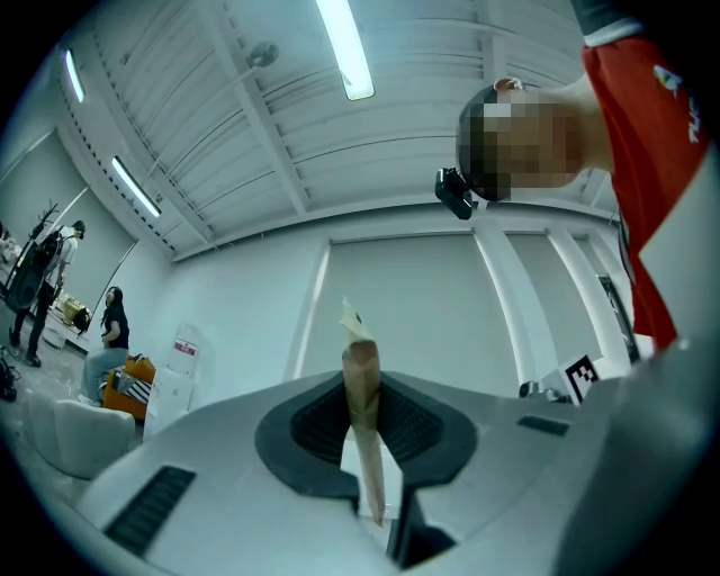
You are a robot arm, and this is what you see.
[INFO] which nearer the spot at (351, 136) vs the spot at (510, 318): the spot at (510, 318)
[INFO] the spot at (519, 290) z distance from camera: 40.1 in
[INFO] depth of the spot at (291, 278): 59.2 in
[INFO] shallower of the spot at (232, 377) and the spot at (224, 169): the spot at (232, 377)
[INFO] the spot at (494, 315) depth from viewpoint: 43.2 in
